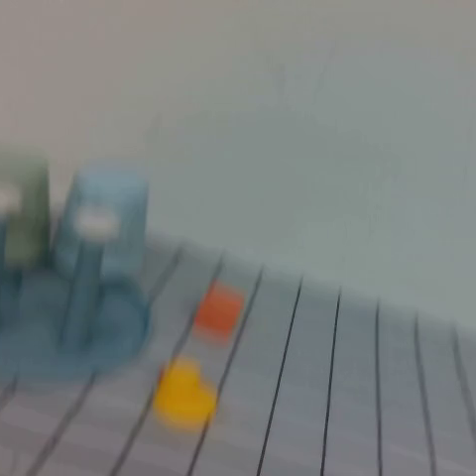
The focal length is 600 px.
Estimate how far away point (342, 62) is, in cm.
53.8
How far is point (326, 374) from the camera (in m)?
0.53
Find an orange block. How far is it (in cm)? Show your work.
Position in the image: (219, 309)
Edges: (209, 332), (229, 288)
Size in the image = sqrt((229 - 209)^2 + (332 - 288)^2) = 48 px
Real size ≈ 4.3 cm
Depth = focal length * real size / size in the image = 600 * 4.3 / 48 = 53.8 cm
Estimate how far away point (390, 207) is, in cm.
60.4
